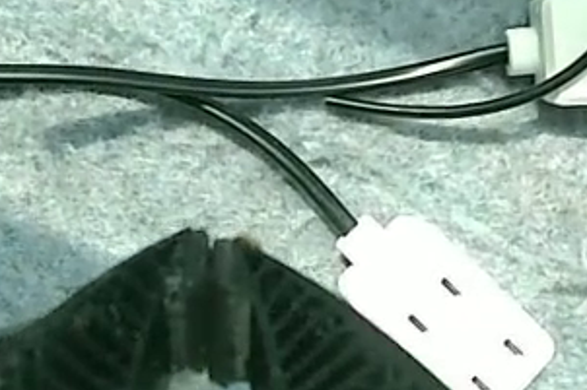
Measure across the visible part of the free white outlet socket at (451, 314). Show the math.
True span: about 5.9 cm
Edge pixels: (355, 230), (530, 383)
Span in pixels = sqrt((530 - 355)^2 + (383 - 230)^2) = 232 px
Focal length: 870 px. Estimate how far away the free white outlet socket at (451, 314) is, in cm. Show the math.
Distance = focal length * true span / span in pixels = 870 * 5.9 / 232 = 22.1 cm
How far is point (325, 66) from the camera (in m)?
0.209
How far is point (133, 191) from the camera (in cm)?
21.5
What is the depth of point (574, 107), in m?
0.209
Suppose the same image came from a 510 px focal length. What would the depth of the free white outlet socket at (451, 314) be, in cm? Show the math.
Distance = focal length * true span / span in pixels = 510 * 5.9 / 232 = 13.0 cm
